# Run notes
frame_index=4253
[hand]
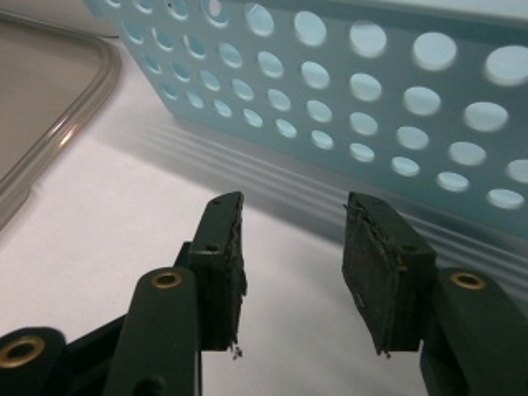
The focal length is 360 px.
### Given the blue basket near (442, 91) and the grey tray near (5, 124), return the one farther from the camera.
grey tray

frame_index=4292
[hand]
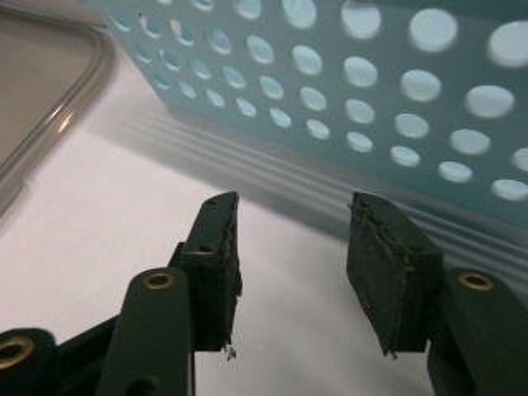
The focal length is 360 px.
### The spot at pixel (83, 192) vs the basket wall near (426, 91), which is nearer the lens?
basket wall near (426, 91)

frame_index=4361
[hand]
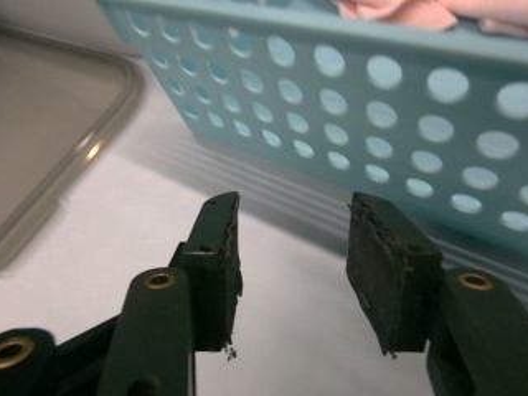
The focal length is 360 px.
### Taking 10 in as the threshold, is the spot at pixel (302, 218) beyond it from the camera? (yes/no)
no

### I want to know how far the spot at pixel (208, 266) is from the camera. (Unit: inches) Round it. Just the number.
3

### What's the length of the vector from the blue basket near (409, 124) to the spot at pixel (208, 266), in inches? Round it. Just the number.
3

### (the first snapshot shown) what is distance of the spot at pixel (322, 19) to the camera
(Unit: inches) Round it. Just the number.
3

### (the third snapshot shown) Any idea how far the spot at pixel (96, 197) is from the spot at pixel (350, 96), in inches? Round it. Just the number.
5

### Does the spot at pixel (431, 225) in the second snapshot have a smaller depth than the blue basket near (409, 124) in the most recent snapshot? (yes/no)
no

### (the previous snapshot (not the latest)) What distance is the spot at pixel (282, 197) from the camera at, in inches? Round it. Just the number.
6

